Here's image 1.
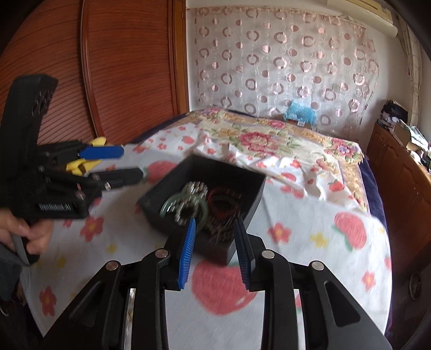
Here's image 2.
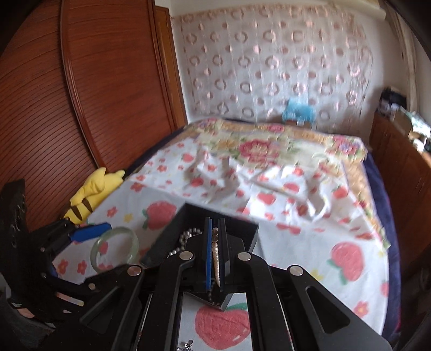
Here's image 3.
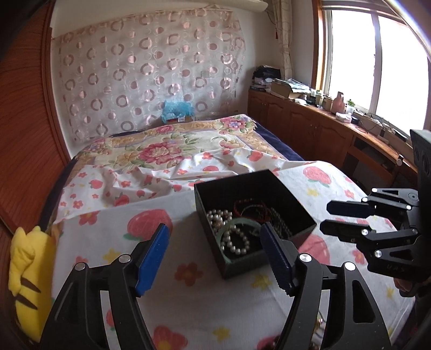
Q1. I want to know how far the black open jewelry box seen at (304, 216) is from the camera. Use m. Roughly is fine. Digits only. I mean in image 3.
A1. 0.20

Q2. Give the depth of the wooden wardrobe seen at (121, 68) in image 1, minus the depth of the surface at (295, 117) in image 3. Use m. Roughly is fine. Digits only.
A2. -0.75

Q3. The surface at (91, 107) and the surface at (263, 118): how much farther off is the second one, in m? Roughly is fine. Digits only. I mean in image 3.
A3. 0.54

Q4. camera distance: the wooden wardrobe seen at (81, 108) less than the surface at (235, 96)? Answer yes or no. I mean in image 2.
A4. Yes.

